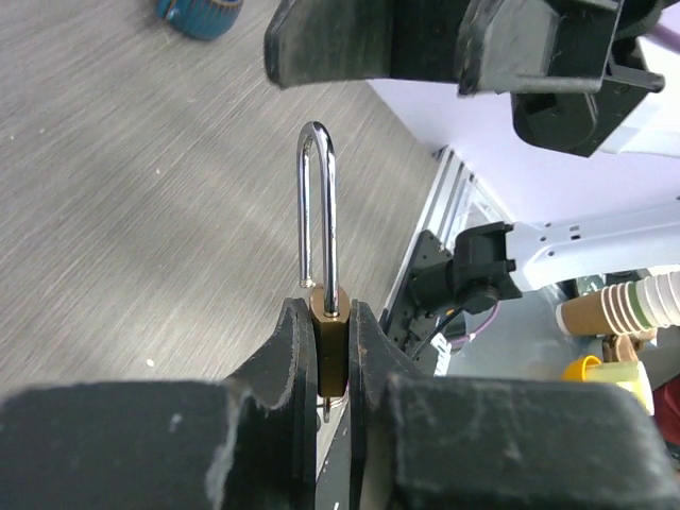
Question: Quick one: depth of point (217, 160), in millimeters? Use a full sentence.
Answer: The photo places point (217, 160) at a depth of 431 millimetres.

Question: How far does the camera sit from point (66, 300), in millimeters? Use a full sentence.
Answer: The camera is separated from point (66, 300) by 308 millimetres.

Question: How far into the scene is point (317, 345), counting from the camera, in millimeters? Use a full sentence.
Answer: The scene depth at point (317, 345) is 113 millimetres.

Question: Tell me the distance between the camera and point (302, 35). Use millimeters. Use a full sentence.
Answer: Point (302, 35) lies at roughly 111 millimetres from the camera.

Question: how far away is point (125, 84) from the camera in this shot
Use millimeters. Use a full sentence.
Answer: The camera is separated from point (125, 84) by 392 millimetres.

Question: Nearer to camera: point (391, 107), or point (17, 319)? Use a full sentence.
Answer: The nearer to the camera, of point (391, 107) and point (17, 319), is point (17, 319).

